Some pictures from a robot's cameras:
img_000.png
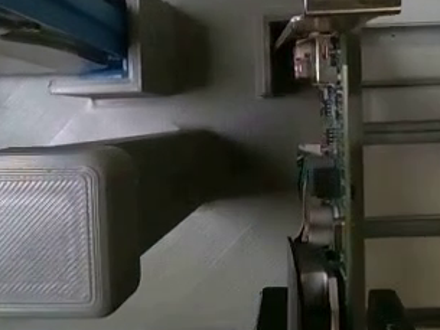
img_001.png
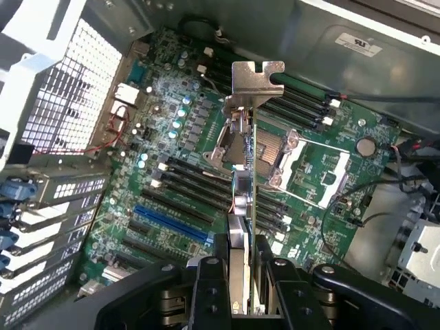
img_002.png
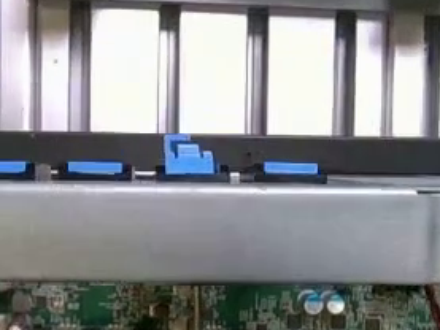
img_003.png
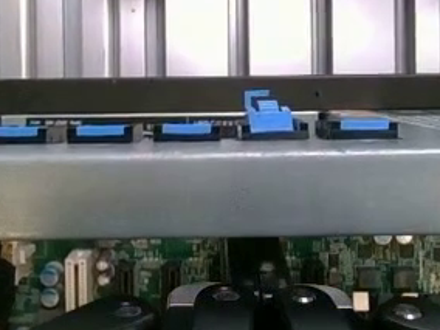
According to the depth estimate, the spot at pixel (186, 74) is 29 centimetres from the camera.
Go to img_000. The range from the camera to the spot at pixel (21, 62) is 20 centimetres.
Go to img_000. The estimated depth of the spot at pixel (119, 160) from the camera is 10 centimetres.
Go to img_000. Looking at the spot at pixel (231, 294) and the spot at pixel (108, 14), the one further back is the spot at pixel (231, 294).
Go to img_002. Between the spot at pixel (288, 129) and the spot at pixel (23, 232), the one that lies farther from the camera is the spot at pixel (288, 129).
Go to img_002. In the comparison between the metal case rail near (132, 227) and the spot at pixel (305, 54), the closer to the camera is the metal case rail near (132, 227).
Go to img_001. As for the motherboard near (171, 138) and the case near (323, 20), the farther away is the motherboard.
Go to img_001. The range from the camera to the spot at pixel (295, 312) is 7 centimetres.
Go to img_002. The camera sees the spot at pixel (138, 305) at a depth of 26 centimetres.
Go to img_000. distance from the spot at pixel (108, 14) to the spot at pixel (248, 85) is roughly 7 centimetres
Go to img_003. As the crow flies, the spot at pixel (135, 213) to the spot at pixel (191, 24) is 18 centimetres.
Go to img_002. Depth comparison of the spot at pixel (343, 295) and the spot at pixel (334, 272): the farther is the spot at pixel (343, 295).
